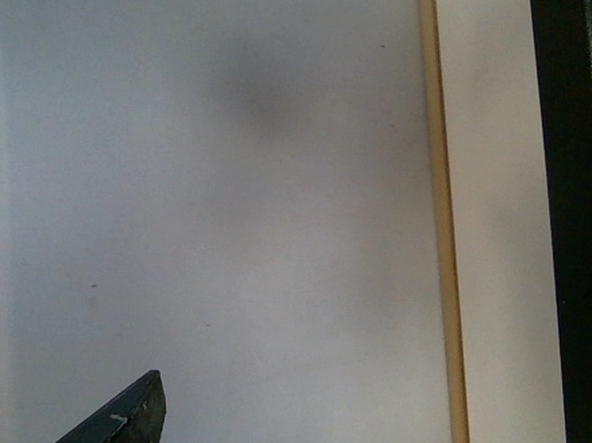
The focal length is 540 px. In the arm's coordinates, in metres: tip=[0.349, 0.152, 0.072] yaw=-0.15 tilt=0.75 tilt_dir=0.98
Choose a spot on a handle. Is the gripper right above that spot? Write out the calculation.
Handle: pixel (448, 265)
Going straight down, the gripper lands at: (231, 365)
Offset right in the image: about 0.098 m
Offset up in the image: about 0.047 m
Image right, in the arm's axes = (cos(yaw), sin(yaw)) = (cos(-0.15), sin(-0.15)) = (0.989, -0.149)
Image up, in the arm's axes = (-sin(yaw), cos(yaw)) = (0.149, 0.989)
Move = offset right * image right + offset up * image up = 0.098 * (0.989, -0.149) + 0.047 * (0.149, 0.989) = (0.104, 0.032) m
Goal = tip + move = (0.349, 0.152) + (0.104, 0.032) = (0.453, 0.184) m
Length of the move = sqrt(0.104^2 + 0.032^2) = 0.109 m
Lined up (within 0.02 m)? 0.109 >= 0.02, so no
